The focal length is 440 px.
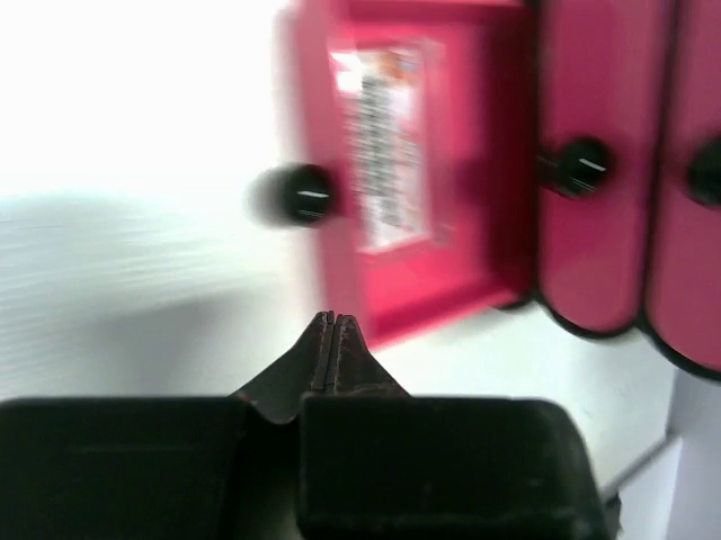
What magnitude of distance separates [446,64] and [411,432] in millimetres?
260

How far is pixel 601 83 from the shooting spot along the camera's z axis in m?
0.196

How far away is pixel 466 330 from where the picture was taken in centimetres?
33.5

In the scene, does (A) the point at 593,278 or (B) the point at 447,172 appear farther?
(B) the point at 447,172

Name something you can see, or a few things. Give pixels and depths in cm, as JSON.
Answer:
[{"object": "pulled-out drawer", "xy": [452, 295], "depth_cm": 28.1}]

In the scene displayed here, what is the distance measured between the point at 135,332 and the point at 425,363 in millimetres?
194

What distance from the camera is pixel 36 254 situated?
0.577 feet

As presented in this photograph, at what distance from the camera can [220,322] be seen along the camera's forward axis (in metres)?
0.225

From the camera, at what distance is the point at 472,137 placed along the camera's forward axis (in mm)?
271

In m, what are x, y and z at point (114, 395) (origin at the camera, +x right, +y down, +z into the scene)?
(-0.110, 0.056, 0.203)

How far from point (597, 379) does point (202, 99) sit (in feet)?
1.563

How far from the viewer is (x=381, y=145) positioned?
252 millimetres

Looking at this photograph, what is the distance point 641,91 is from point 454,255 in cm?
13.2

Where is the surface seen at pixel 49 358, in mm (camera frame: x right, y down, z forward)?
(-129, 36, 186)

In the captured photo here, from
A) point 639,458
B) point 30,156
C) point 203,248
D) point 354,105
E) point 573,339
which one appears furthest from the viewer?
point 639,458

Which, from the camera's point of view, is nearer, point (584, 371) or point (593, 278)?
point (593, 278)

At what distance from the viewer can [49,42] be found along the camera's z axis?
0.165 metres

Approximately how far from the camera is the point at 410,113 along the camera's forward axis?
25.0 cm
